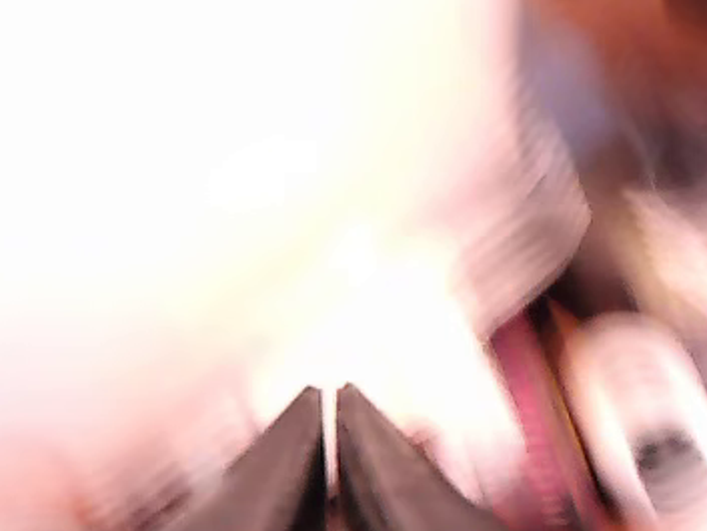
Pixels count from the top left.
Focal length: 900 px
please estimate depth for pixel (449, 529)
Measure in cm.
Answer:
about 9.1 centimeters
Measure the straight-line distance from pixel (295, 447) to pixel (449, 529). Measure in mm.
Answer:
about 26 millimeters
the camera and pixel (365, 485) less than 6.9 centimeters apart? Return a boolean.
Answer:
false
